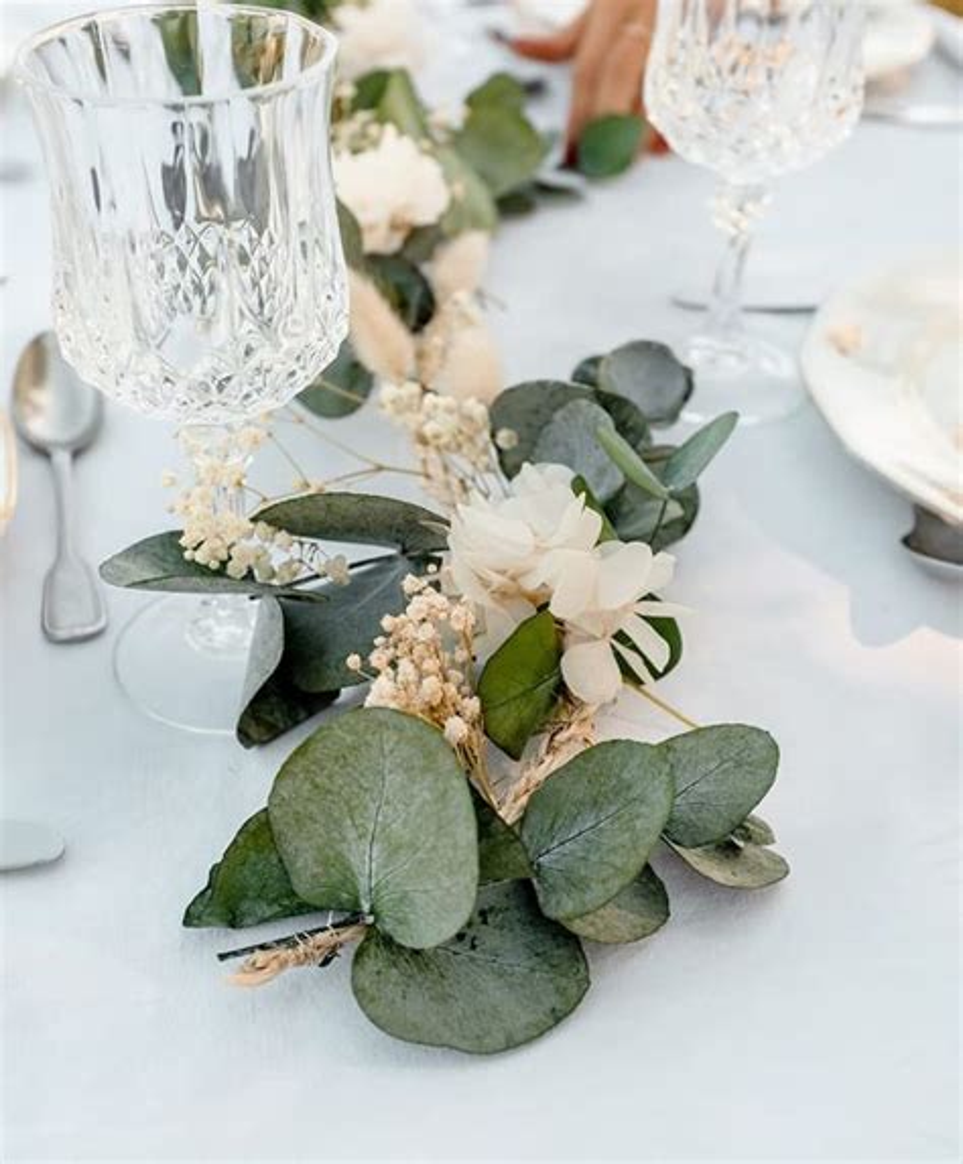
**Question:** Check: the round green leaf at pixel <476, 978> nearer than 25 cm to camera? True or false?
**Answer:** false

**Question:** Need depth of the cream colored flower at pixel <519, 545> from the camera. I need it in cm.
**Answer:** 67.9 cm

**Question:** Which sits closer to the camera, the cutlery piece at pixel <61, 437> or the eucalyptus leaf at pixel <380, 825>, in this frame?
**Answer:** the eucalyptus leaf

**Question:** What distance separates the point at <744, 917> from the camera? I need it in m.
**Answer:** 0.659 m

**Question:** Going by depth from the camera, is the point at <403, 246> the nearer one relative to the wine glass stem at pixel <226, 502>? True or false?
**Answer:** false

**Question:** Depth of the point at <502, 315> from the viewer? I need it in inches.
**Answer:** 39.4 in

